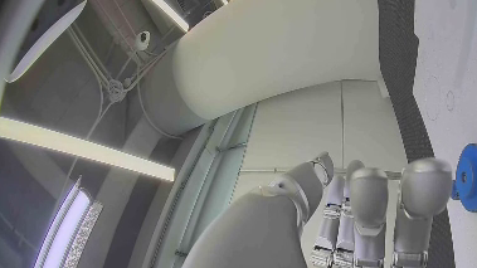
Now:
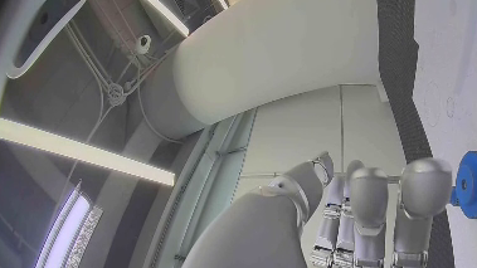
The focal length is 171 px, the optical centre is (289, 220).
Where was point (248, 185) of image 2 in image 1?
[248, 181]
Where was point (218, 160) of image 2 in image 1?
[218, 156]
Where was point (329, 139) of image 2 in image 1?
[329, 135]
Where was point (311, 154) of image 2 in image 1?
[311, 152]
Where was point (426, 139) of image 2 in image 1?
[426, 133]
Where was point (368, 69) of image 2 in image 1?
[368, 65]
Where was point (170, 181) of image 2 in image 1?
[170, 177]
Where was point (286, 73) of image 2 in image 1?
[286, 68]
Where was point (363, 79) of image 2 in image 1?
[364, 75]
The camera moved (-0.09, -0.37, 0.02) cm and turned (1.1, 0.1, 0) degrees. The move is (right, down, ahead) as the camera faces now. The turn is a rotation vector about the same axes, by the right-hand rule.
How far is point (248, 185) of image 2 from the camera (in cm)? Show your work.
Match in image 1: (248, 181)
Lens distortion: too large to triangulate
Estimated depth: about 129.9 cm
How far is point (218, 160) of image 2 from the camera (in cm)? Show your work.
Match in image 1: (218, 156)
Lens distortion: too large to triangulate
Estimated depth: about 195.8 cm
